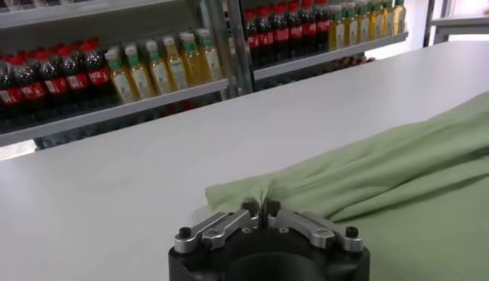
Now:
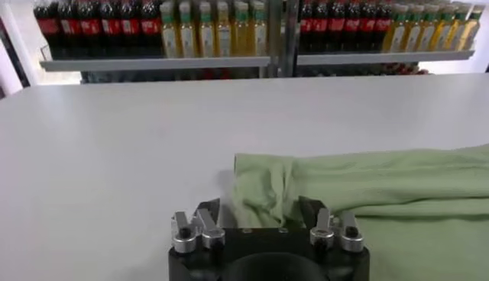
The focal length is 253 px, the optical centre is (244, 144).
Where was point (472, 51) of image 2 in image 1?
[406, 32]
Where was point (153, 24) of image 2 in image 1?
[101, 74]
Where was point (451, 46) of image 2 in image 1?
[388, 31]
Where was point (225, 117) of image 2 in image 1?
[195, 149]
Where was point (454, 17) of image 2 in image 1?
[383, 7]
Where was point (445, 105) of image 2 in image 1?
[405, 83]
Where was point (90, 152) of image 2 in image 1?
[48, 229]
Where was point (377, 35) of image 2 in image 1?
[321, 36]
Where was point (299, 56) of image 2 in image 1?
[255, 72]
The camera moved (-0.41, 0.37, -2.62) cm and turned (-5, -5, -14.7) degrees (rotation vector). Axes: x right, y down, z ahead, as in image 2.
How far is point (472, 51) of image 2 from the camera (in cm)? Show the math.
In image 1: (406, 32)
Lens distortion: small
With the camera's turn undone = (406, 32) rotated by (5, 5, 14.7) degrees = (475, 49)
Shift in x = 475 - 472 = 3 px, too small to triangulate
Depth ~ 118.0 cm
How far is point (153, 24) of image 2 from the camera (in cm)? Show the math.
In image 1: (101, 74)
Lens distortion: small
With the camera's turn undone = (101, 74) rotated by (5, 5, 14.7) degrees = (149, 22)
Shift in x = 149 - 153 = -4 px, too small to triangulate
Depth ~ 95.5 cm
